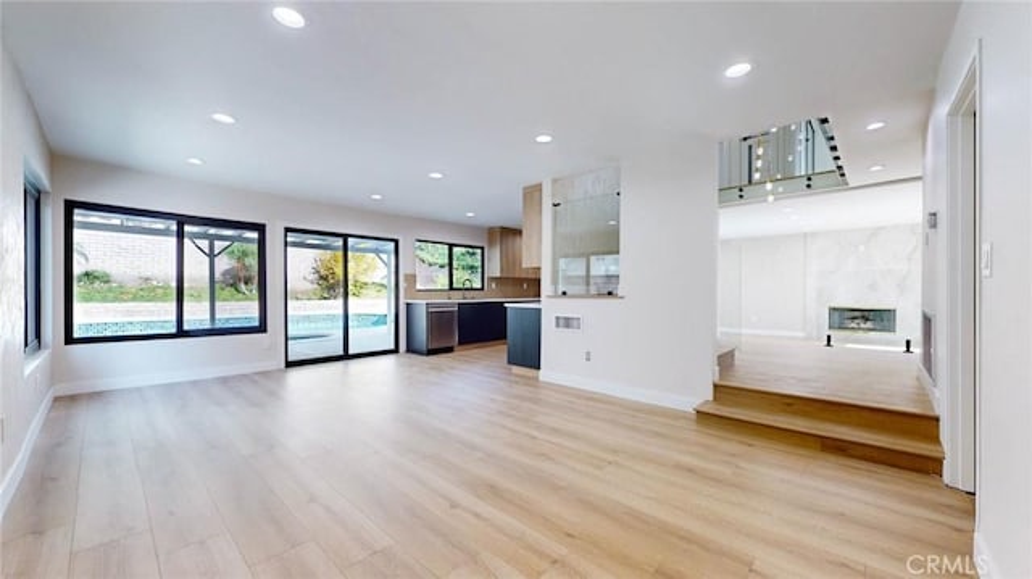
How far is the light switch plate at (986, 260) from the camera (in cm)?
160.5
